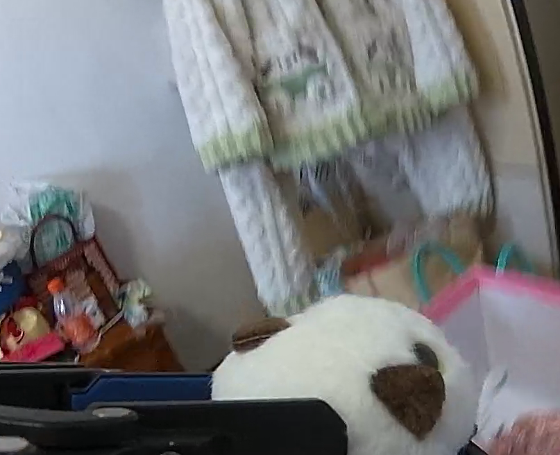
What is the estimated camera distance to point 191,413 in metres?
0.092

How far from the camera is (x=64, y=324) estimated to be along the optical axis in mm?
1059

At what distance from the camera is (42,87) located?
1232mm

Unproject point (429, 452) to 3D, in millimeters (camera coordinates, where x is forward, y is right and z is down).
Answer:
(101, 32, 48)

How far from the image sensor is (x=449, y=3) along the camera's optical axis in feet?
3.266

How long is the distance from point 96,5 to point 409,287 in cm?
108.2

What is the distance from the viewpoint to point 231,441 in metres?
0.093

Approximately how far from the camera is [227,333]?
1596 millimetres

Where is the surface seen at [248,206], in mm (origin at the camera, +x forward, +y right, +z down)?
(953, -59, -40)

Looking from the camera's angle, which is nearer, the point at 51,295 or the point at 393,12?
the point at 393,12

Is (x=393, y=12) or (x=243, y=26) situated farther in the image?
(x=393, y=12)

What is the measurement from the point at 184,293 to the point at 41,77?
75.3 cm

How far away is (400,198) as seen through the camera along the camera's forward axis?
1.416 meters

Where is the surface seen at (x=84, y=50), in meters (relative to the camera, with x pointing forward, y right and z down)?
(1.266, -0.523, -0.493)

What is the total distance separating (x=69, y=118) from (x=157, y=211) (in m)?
0.367

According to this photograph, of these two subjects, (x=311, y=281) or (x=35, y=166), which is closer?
(x=311, y=281)

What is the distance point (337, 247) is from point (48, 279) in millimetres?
786

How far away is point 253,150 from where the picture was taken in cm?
84.2

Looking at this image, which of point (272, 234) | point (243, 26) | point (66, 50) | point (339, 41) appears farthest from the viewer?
point (66, 50)

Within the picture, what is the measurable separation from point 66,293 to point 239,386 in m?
1.082

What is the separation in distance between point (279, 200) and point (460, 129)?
0.437 meters

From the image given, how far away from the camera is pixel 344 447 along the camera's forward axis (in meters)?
0.096

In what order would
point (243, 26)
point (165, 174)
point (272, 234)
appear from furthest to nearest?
point (165, 174), point (272, 234), point (243, 26)
